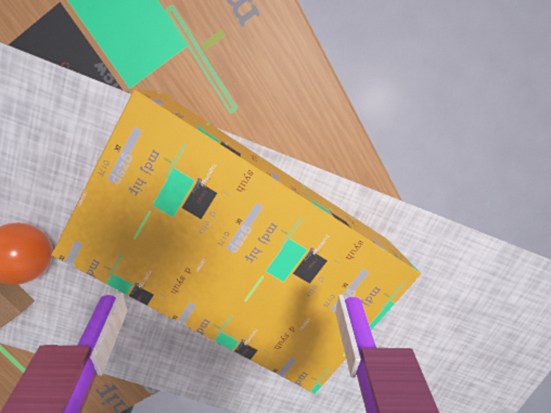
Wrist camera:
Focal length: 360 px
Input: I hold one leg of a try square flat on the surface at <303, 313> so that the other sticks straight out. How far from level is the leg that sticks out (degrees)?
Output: 90°
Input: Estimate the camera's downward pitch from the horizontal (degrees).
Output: 74°
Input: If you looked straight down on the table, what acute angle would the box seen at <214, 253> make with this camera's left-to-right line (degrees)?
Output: 34°
